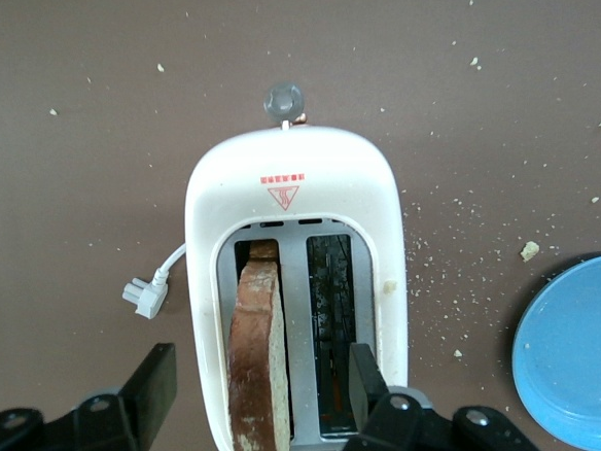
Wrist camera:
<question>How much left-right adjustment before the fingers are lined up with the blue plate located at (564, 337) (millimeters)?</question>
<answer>279 millimeters to the right</answer>
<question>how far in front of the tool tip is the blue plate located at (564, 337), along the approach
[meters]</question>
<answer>0.214 meters</answer>
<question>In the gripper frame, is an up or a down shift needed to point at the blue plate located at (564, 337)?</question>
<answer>down</answer>
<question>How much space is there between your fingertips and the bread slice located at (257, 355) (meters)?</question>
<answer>0.004 meters</answer>
